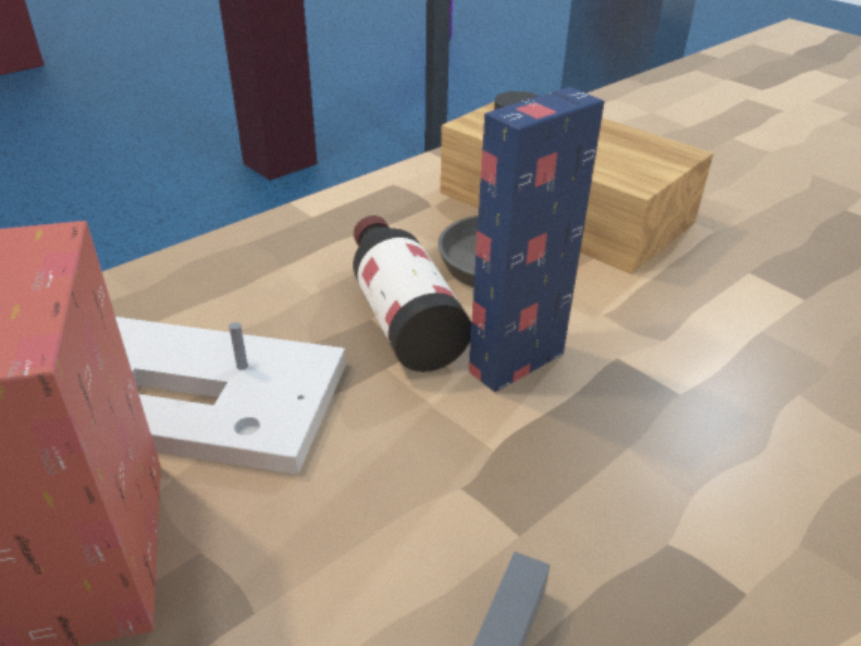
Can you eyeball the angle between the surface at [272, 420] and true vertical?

90°

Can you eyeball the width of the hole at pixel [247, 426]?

1.6 centimetres

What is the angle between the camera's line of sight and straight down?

53°

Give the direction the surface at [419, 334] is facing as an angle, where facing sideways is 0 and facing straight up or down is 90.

0°

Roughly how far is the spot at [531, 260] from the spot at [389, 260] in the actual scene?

12.0 centimetres

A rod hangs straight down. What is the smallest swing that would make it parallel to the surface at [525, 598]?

89°

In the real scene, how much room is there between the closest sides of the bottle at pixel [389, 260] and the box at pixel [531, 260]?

0.7 centimetres

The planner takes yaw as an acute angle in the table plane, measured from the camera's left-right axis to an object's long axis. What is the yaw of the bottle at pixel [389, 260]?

70°

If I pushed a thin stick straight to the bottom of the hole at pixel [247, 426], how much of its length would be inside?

0.7 centimetres

